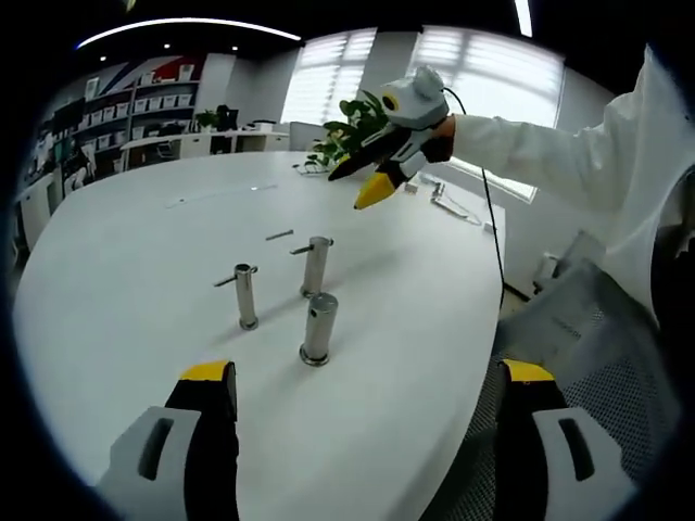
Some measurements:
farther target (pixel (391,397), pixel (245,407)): pixel (391,397)
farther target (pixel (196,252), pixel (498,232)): pixel (498,232)
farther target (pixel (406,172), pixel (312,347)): pixel (406,172)
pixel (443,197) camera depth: 1.013 m
